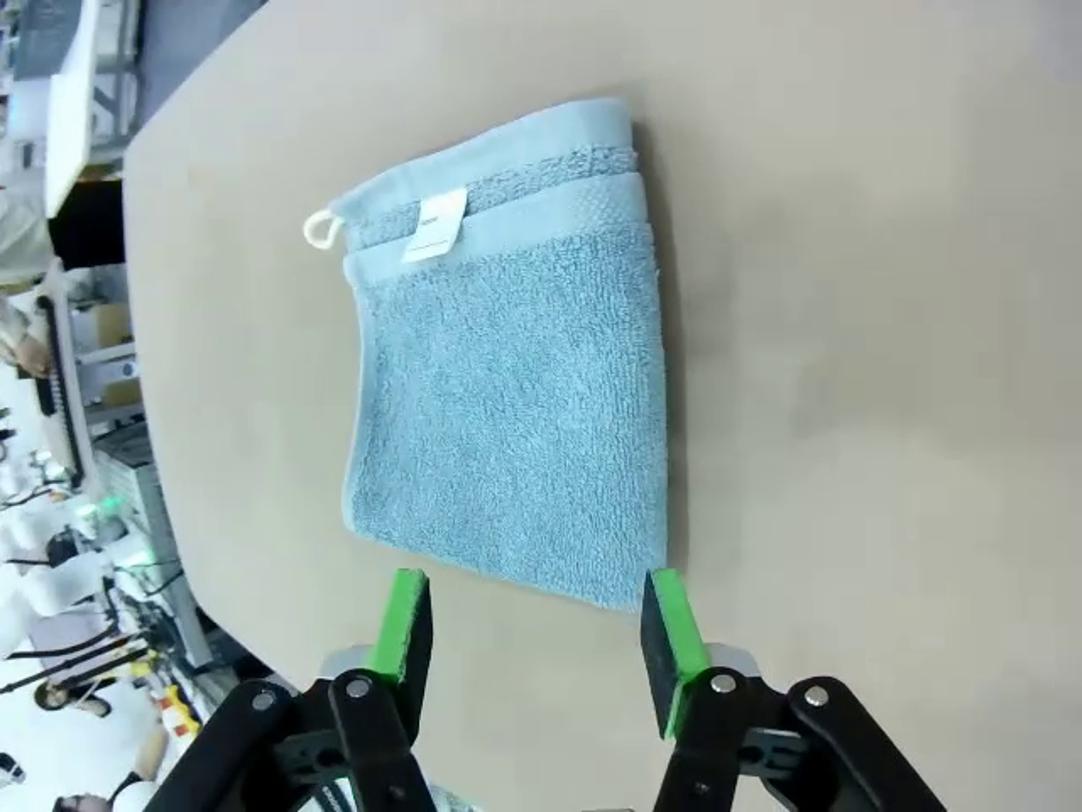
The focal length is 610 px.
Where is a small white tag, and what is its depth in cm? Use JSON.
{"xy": [442, 210], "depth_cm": 26.8}
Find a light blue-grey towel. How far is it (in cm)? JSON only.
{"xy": [509, 457], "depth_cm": 27.0}
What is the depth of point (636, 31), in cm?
19.4
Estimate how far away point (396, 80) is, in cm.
27.3
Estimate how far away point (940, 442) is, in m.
0.165
